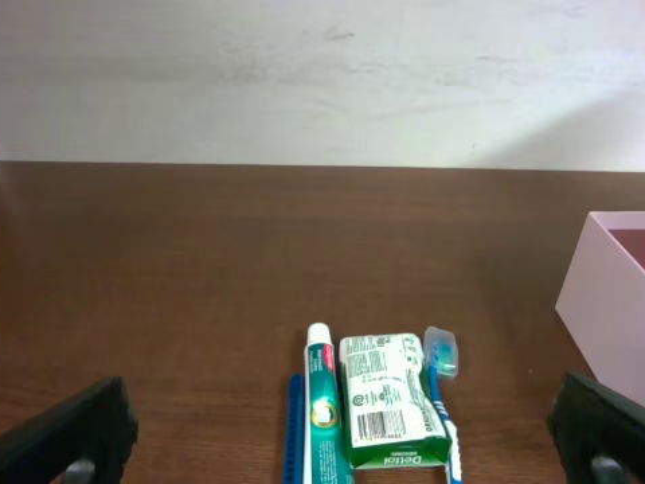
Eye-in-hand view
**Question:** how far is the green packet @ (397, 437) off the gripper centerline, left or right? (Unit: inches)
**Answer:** Right by 1.1 inches.

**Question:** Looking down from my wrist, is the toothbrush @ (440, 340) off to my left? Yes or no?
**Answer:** No.

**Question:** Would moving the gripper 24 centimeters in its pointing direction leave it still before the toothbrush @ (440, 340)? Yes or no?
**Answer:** No.

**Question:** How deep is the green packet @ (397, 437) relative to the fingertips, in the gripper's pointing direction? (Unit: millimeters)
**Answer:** 94 millimeters.

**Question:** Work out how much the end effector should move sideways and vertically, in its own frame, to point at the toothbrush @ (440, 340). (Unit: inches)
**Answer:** Right by 2.7 inches, down by 5.2 inches.

